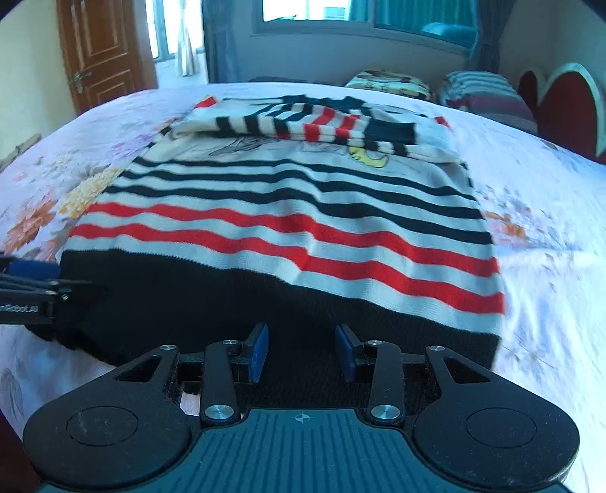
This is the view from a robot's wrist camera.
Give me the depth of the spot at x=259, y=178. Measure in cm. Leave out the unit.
27.6
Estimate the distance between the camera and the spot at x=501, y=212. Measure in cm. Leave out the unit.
25.5
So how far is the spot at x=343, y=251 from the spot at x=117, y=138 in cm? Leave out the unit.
49.8
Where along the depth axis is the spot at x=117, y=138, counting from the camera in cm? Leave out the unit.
41.9
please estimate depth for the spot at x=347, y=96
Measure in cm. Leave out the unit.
49.3
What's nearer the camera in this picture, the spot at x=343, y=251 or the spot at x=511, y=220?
spot at x=343, y=251
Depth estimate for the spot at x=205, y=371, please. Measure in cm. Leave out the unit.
7.4
